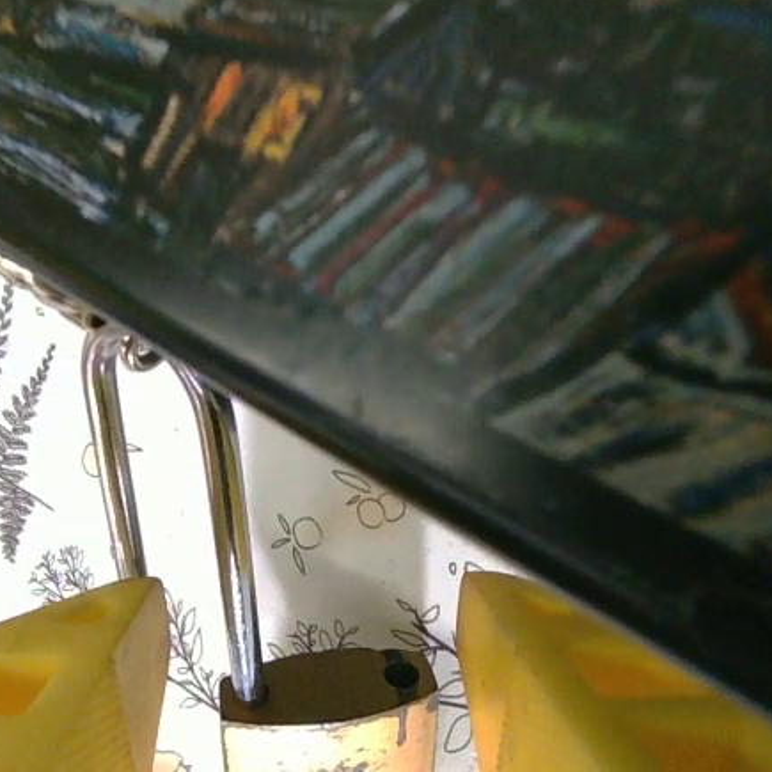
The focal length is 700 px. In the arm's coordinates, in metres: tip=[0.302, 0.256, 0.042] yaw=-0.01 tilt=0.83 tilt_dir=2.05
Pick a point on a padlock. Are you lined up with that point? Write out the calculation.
Padlock: at (348, 708)
Where the gripper would land if lowered vertically: (383, 594)
Gap right in the image ≈ 0.004 m
Gap up in the image ≈ -0.012 m
Image right, in the arm's axes = (cos(yaw), sin(yaw)) = (cos(-0.01), sin(-0.01)) = (1.000, -0.010)
Image up, in the arm's axes = (-sin(yaw), cos(yaw)) = (0.010, 1.000)
Move = gap right * image right + gap up * image up = 0.004 * (1.000, -0.010) + (-0.012) * (0.010, 1.000) = (0.004, -0.012) m
New position = tip + move = (0.302, 0.256) + (0.004, -0.012) = (0.306, 0.244) m
Length of the move = sqrt(0.004^2 + (-0.012)^2) = 0.013 m
Lined up (within 0.02 m)? 0.013 < 0.02, so yes
